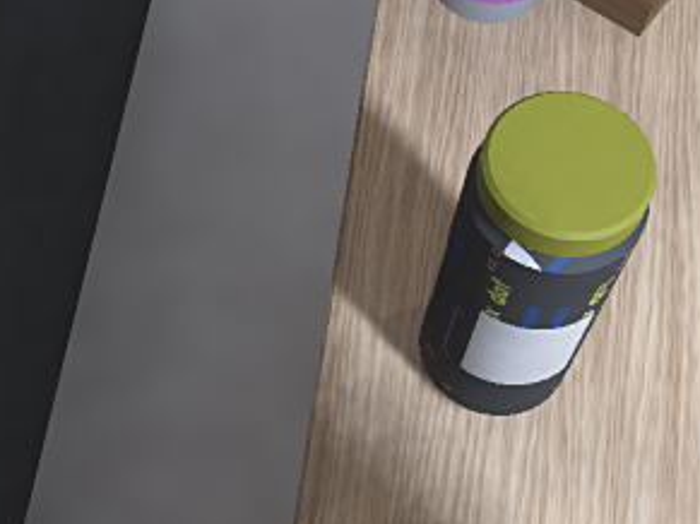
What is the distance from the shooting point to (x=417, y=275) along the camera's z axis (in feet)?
2.091

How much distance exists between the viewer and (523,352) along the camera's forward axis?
547 mm

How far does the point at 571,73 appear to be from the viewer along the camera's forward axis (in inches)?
27.31

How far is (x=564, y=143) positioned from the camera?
1.611ft

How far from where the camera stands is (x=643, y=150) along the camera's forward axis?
0.492 meters

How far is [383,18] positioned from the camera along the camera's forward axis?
70.1 cm

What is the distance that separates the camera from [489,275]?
1.671ft

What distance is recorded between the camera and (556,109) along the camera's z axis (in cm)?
49.7

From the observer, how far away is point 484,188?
48.6 centimetres
